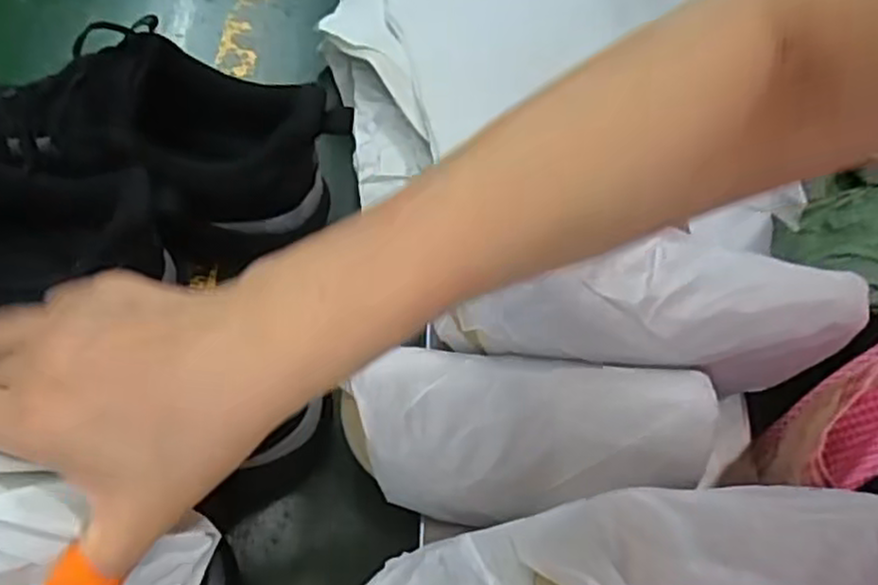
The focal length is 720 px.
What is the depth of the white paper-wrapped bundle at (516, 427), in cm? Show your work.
Edges: (339, 402), (746, 437)
True span ≈ 25.4 cm
Span in pixels = sqrt((746 - 339)^2 + (437 - 402)^2) = 409 px
Distance from the camera = focal length * true span / span in pixels = 720 * 25.4 / 409 = 44.7 cm
